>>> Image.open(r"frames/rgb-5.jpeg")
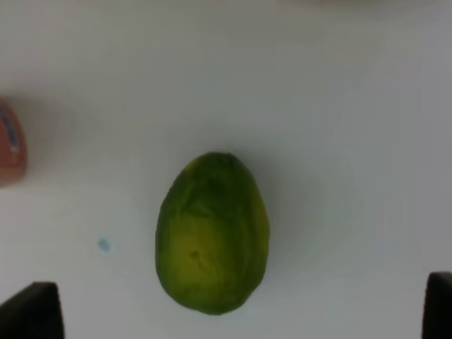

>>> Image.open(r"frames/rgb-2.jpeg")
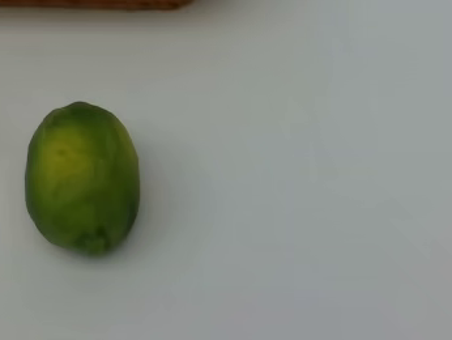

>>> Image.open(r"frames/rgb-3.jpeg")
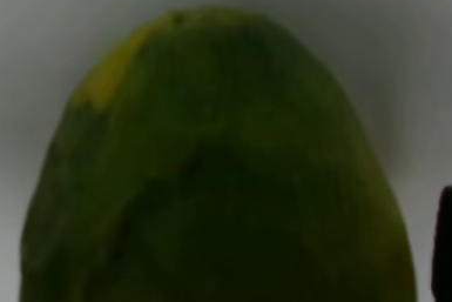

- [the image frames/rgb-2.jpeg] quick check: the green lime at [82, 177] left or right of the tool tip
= left
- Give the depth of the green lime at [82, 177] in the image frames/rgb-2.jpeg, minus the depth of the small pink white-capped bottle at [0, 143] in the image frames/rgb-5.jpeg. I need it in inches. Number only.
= 5.3
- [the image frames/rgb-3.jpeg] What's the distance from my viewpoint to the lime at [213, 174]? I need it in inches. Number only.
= 4.0
